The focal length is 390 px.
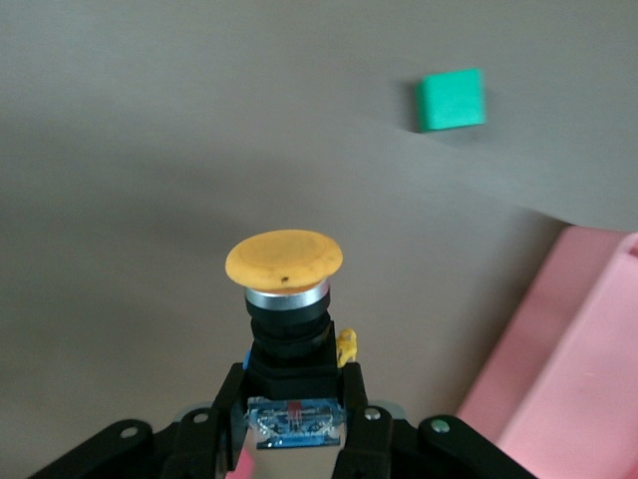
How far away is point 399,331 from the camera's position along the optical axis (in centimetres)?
45.4

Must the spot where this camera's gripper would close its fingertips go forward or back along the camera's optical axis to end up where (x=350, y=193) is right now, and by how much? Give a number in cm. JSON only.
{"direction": "forward", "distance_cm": 26.0}

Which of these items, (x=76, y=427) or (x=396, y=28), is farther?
(x=76, y=427)

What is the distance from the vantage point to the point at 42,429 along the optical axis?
1.660 feet

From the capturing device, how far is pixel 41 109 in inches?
16.51

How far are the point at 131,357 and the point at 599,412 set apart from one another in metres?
0.58

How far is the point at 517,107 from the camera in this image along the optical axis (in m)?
0.40

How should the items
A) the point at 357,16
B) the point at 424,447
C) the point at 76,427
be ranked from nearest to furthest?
the point at 424,447
the point at 357,16
the point at 76,427

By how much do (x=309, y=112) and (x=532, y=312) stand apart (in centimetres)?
31.8

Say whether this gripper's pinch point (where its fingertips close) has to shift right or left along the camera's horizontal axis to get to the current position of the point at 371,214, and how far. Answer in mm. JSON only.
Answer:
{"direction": "right", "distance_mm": 66}

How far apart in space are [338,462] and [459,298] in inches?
15.16

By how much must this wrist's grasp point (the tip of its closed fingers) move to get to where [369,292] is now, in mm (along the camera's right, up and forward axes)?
(66, 0, 282)

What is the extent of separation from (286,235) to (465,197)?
32.2 cm

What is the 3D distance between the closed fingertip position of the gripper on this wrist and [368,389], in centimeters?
33.7

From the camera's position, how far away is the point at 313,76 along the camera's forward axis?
401 mm

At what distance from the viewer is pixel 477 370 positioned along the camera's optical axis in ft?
1.51

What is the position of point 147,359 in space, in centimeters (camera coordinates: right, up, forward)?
(-21.7, -14.8, 47.7)

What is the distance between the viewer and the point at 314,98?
0.41 meters

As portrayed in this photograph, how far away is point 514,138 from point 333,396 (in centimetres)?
37.0

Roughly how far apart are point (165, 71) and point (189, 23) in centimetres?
5.4

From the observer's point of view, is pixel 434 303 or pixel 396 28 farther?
pixel 434 303

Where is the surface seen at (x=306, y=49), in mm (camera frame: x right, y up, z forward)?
(-15, 197, 395)

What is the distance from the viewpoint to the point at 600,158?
0.40 meters

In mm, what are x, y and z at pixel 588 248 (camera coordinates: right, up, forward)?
(254, -7, 363)

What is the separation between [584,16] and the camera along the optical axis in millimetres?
377

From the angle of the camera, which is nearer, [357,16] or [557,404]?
[357,16]

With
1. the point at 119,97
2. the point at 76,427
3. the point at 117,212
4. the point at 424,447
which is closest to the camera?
the point at 424,447
